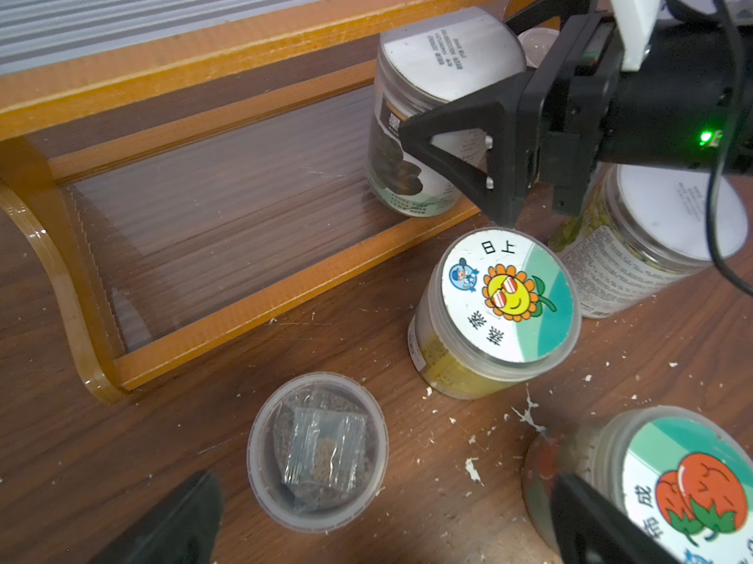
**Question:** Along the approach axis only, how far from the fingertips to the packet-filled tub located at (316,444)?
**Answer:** About 5.7 cm.

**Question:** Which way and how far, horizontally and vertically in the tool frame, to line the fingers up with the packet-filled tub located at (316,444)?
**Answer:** 3.2 cm to the left, 5.7 cm down.

